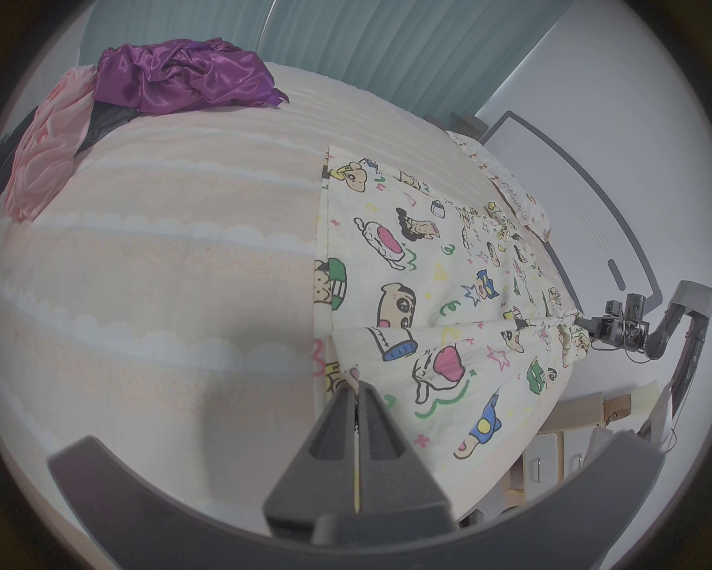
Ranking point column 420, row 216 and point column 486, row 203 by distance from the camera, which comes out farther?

point column 486, row 203

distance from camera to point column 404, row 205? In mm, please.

209 millimetres

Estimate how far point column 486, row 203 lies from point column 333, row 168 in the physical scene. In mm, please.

478 millimetres

